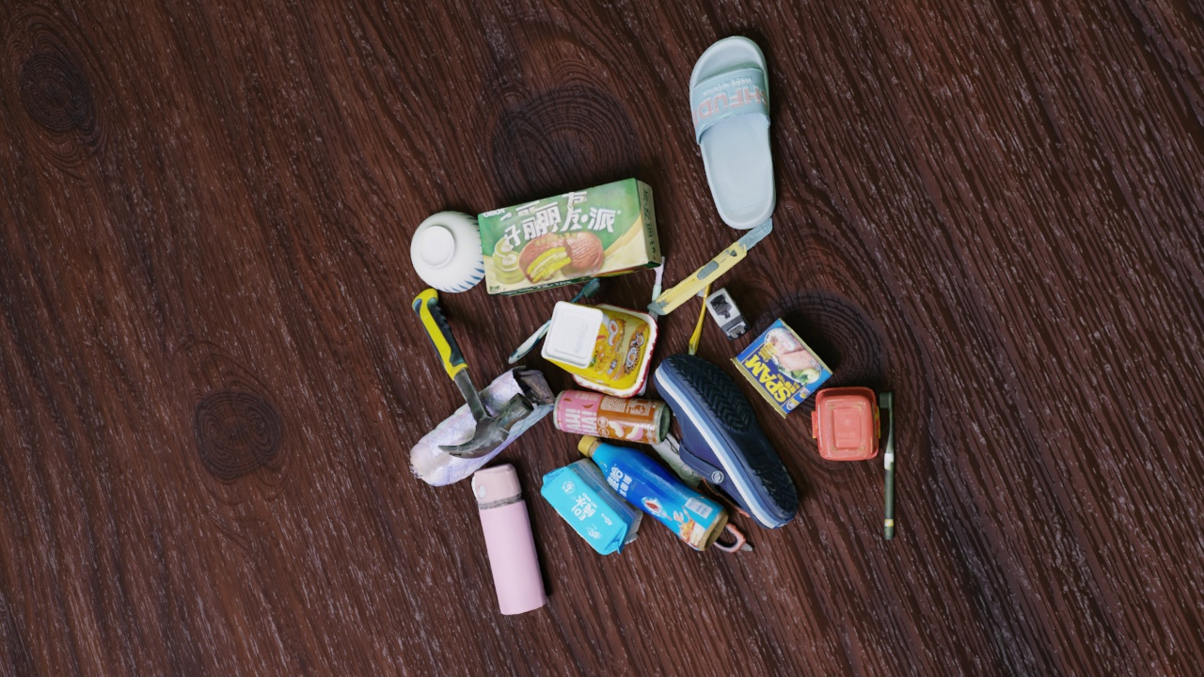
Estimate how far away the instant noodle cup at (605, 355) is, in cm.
111.0
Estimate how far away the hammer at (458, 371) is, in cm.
113.9
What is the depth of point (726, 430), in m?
1.050
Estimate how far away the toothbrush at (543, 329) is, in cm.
117.6
